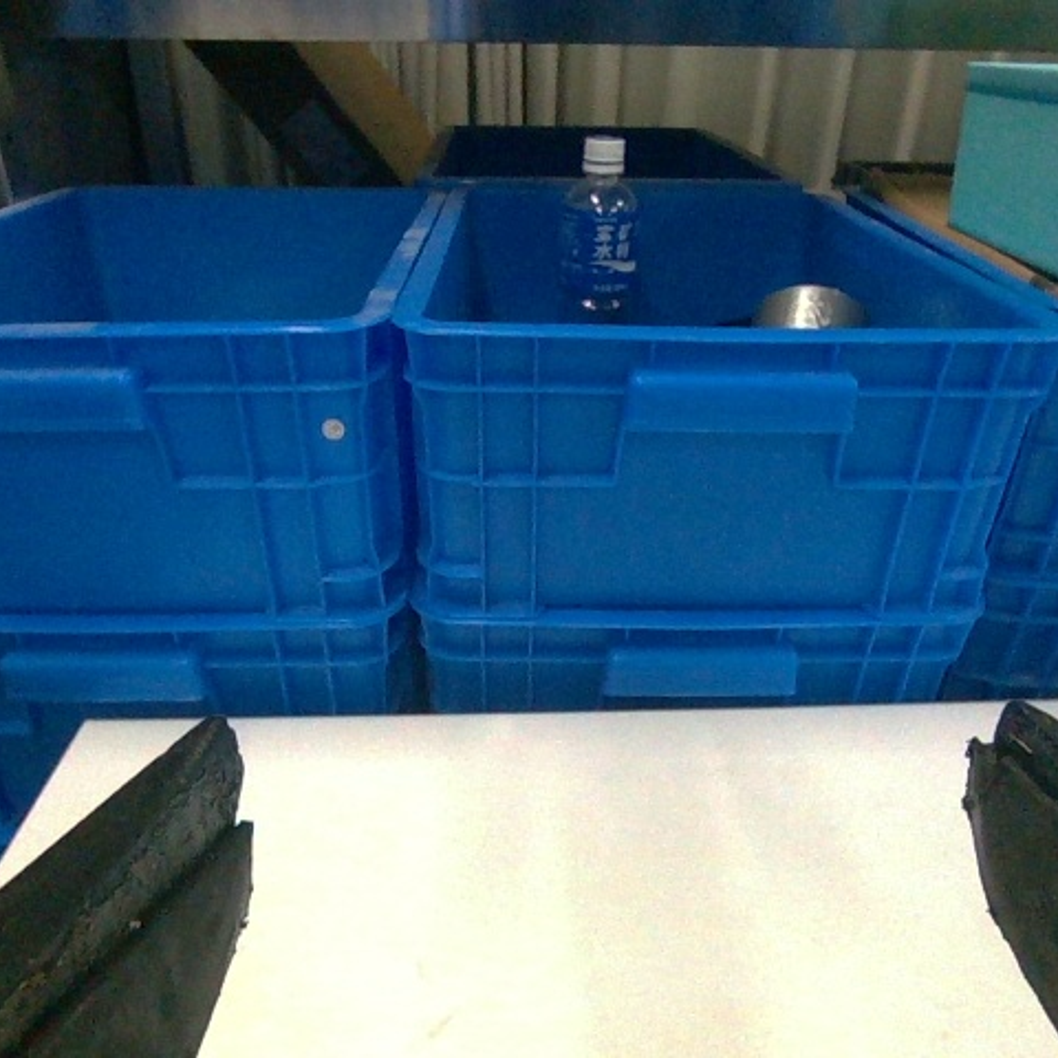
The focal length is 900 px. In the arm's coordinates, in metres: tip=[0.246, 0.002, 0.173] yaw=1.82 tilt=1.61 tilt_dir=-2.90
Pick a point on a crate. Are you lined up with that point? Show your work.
Crate: at (662, 461)
Going straight down, the gripper lands: below the image
Gap right in the image ~ 0.054 m
Gap up in the image ~ 0.325 m
Image right, in the arm's axes = (cos(yaw), sin(yaw)) = (cos(1.82), sin(1.82)) = (-0.247, 0.969)
Image up, in the arm's axes = (-sin(yaw), cos(yaw)) = (-0.969, -0.247)
Move = gap right * image right + gap up * image up = 0.054 * (-0.247, 0.969) + 0.325 * (-0.969, -0.247) = (-0.328, -0.028) m
Goal = tip + move = (0.246, 0.002) + (-0.328, -0.028) = (-0.082, -0.026) m
Distance to move = sqrt((-0.328)**2 + (-0.028)**2) = 0.329 m
Lined up (within 0.02 m)? 0.329 >= 0.02, so no
